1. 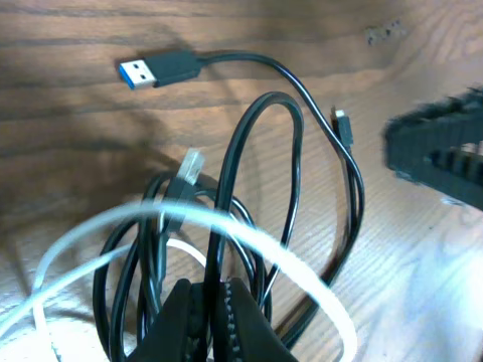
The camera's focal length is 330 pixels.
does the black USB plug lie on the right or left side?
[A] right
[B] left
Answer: B
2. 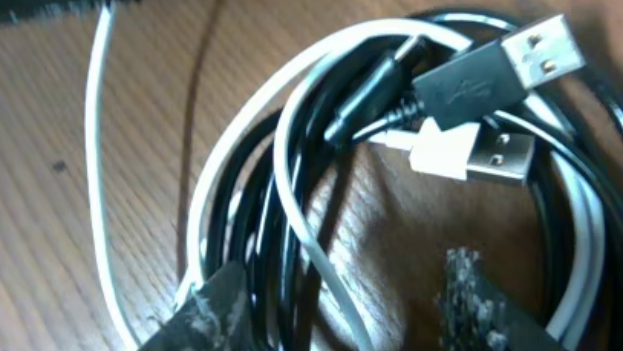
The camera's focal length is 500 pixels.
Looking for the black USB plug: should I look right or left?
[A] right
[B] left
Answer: A
